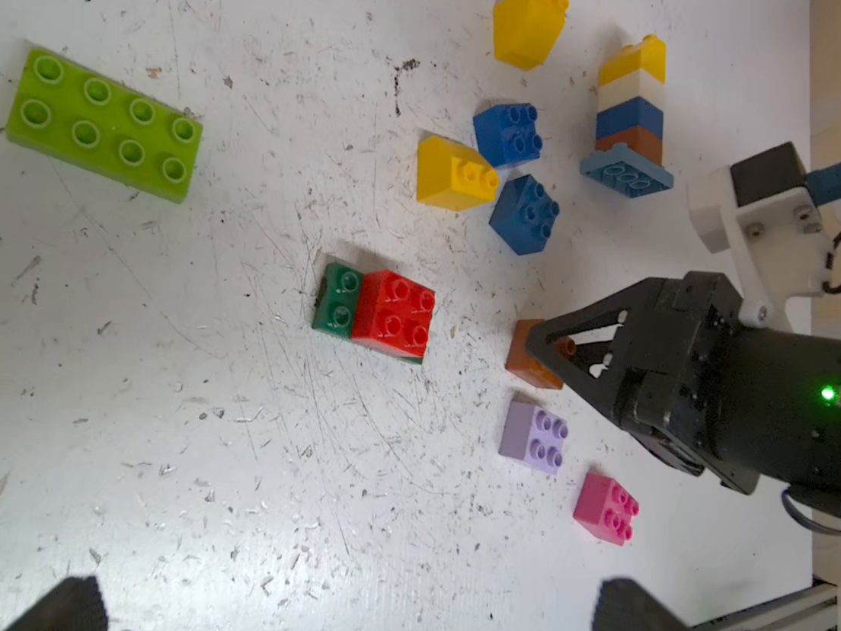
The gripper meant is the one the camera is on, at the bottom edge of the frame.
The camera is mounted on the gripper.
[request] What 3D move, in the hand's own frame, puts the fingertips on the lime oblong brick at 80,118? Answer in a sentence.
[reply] The gripper-frame move from the fingertips to the lime oblong brick at 80,118 is 9.8 cm left, 6.5 cm up and 13.4 cm forward.
